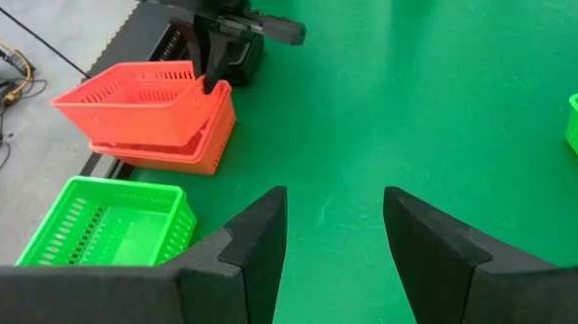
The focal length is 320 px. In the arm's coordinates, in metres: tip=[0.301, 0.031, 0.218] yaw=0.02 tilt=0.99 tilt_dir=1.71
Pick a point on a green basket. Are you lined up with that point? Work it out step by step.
Green basket: at (119, 223)
Going straight down, the gripper lands at: (365, 314)
Gap right in the picture: about -0.280 m
Gap up in the picture: about 0.105 m
Picture right, in the arm's axes = (cos(yaw), sin(yaw)) = (cos(0.02), sin(0.02)) = (1.000, 0.020)
Picture up, in the arm's axes = (-sin(yaw), cos(yaw)) = (-0.020, 1.000)
Move = gap right * picture right + gap up * picture up = -0.280 * (1.000, 0.020) + 0.105 * (-0.020, 1.000) = (-0.282, 0.099) m
Goal = tip + move = (0.301, 0.031) + (-0.282, 0.099) = (0.019, 0.130) m
Distance to move = sqrt((-0.282)^2 + 0.099^2) = 0.299 m
Lined up (within 0.02 m)? 0.299 >= 0.02, so no
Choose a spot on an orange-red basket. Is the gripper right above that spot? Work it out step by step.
Orange-red basket: at (141, 97)
Going straight down, the gripper lands at: (365, 314)
Gap right in the picture: about -0.274 m
Gap up in the picture: about 0.269 m
Picture right, in the arm's axes = (cos(yaw), sin(yaw)) = (cos(0.02), sin(0.02)) = (1.000, 0.020)
Picture up, in the arm's axes = (-sin(yaw), cos(yaw)) = (-0.020, 1.000)
Move = gap right * picture right + gap up * picture up = -0.274 * (1.000, 0.020) + 0.269 * (-0.020, 1.000) = (-0.279, 0.264) m
Goal = tip + move = (0.301, 0.031) + (-0.279, 0.264) = (0.022, 0.295) m
Distance to move = sqrt((-0.279)^2 + 0.264^2) = 0.384 m
Lined up (within 0.02 m)? 0.384 >= 0.02, so no
